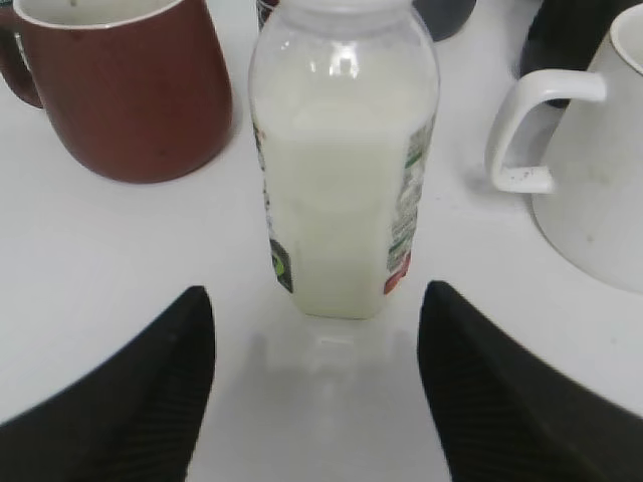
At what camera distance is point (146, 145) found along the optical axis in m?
0.226

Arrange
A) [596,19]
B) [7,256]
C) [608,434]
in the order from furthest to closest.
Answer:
1. [596,19]
2. [7,256]
3. [608,434]

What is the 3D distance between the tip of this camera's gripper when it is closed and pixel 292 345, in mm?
71

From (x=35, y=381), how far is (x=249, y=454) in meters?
0.084

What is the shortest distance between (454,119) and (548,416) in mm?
231

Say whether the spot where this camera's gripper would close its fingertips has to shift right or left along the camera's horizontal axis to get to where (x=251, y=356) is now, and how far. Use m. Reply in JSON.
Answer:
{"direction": "left", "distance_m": 0.026}

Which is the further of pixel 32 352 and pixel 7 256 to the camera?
pixel 7 256

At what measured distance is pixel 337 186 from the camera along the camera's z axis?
0.137 meters

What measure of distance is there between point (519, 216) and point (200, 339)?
173 millimetres

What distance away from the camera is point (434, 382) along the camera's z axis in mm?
110

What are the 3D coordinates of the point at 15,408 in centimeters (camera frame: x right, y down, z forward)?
(-10.8, 6.5, 17.3)

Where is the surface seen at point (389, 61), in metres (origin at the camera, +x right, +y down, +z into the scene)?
(0.016, -0.039, 0.121)

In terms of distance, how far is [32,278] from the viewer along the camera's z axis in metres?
0.209

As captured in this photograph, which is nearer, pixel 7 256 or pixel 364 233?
pixel 364 233

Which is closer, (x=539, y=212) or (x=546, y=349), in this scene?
(x=546, y=349)

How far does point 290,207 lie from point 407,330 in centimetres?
7.6

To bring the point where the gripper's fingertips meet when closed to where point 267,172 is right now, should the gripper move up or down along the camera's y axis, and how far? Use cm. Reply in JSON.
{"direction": "up", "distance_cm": 4.0}

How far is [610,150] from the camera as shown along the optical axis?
0.178m

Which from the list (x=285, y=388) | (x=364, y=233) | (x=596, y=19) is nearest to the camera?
(x=364, y=233)

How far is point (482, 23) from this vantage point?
1.164 feet

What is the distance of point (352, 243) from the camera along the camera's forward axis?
0.510 ft

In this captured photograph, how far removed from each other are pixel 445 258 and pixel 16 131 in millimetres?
240

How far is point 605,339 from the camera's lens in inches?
7.40

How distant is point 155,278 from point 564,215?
0.568ft

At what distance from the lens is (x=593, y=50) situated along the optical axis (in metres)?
0.257

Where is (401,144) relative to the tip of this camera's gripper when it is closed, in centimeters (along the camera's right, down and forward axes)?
(2.2, -4.6, 1.0)

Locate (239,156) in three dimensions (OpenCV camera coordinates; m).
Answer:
(-0.044, -0.035, 0.259)
